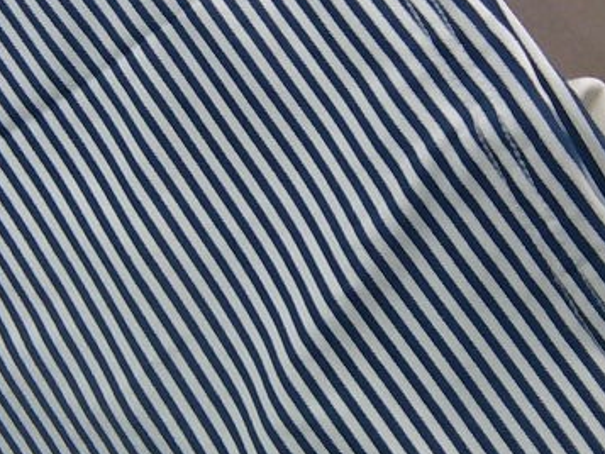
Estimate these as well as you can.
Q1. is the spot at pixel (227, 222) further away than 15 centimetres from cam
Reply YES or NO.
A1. YES

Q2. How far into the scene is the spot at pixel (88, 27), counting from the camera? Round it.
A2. 26 centimetres

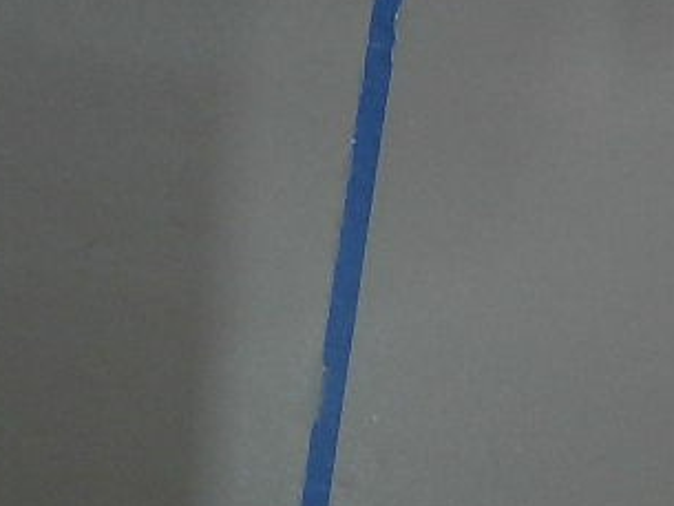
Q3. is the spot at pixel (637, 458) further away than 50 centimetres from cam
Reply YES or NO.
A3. NO

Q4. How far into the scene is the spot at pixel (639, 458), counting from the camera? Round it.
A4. 38 centimetres

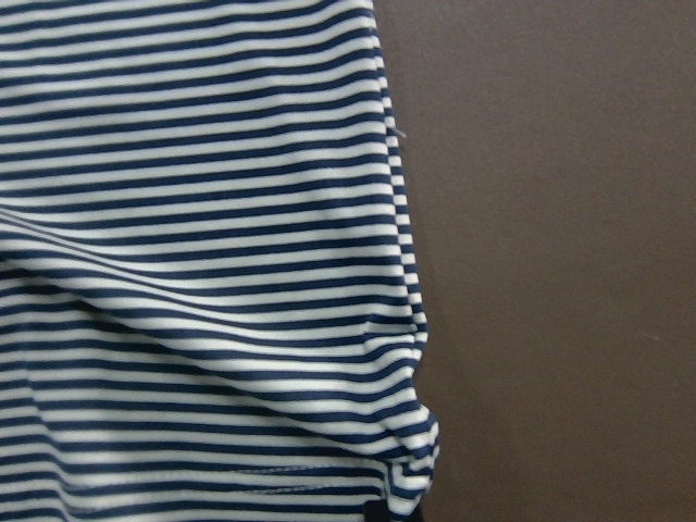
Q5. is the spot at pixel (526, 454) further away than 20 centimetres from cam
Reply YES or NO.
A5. NO

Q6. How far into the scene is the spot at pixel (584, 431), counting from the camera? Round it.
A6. 16 centimetres

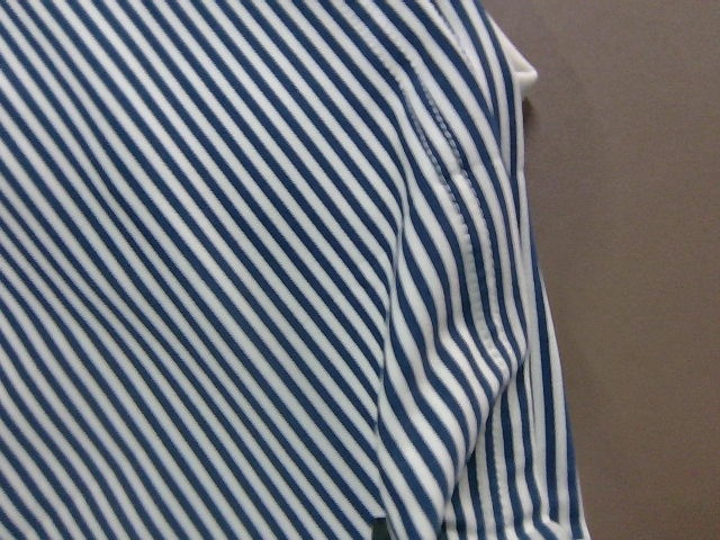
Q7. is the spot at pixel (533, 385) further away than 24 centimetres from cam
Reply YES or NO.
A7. NO

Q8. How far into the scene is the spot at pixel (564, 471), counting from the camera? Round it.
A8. 16 centimetres

